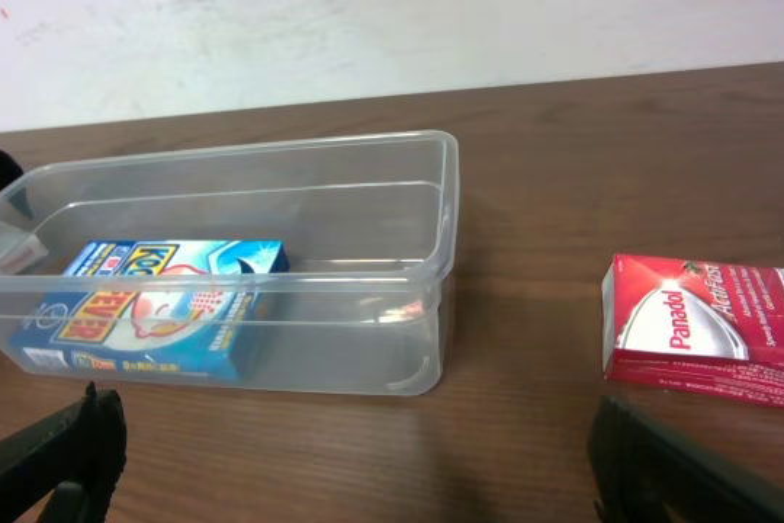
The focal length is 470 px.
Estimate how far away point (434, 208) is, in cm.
30.7
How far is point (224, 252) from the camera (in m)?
0.33
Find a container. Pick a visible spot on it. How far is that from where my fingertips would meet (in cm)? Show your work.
Where the fingertips would meet: at (355, 432), depth: about 9.5 cm
Container: at (349, 196), depth: about 31.7 cm
Forward = object depth - fingertip depth = 31.7 - 9.5 = 22.2 cm
Right of the fingertips: about -0.4 cm
Down from the fingertips: about -7.7 cm
Distance = sqrt(forward^2 + right^2 + down^2) = sqrt(22.2^2 + (-0.4)^2 + (-7.7)^2) = 23.5 cm
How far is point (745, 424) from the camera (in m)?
0.21
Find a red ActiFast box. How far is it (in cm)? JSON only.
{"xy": [713, 334], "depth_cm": 21.7}
